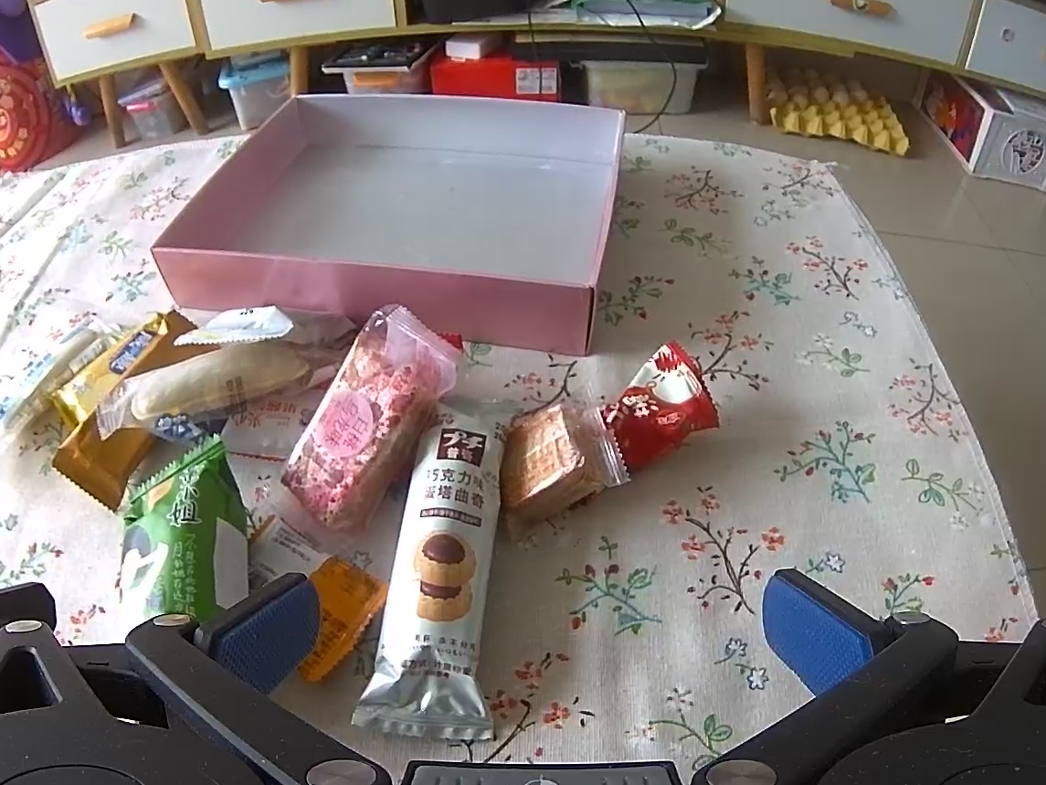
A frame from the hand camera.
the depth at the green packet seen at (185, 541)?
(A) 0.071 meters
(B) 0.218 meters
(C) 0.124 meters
(B) 0.218 meters

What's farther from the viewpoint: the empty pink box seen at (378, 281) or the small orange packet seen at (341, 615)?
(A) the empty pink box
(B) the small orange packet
(A) the empty pink box

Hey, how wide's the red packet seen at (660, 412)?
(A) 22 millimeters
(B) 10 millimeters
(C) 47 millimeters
(C) 47 millimeters

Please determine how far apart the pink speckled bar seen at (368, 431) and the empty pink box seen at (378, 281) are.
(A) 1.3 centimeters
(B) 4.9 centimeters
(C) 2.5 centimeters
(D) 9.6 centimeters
(D) 9.6 centimeters

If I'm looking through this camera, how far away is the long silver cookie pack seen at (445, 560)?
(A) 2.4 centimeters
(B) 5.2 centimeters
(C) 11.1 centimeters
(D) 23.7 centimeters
(D) 23.7 centimeters

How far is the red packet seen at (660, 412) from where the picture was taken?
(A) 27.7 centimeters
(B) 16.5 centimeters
(A) 27.7 centimeters

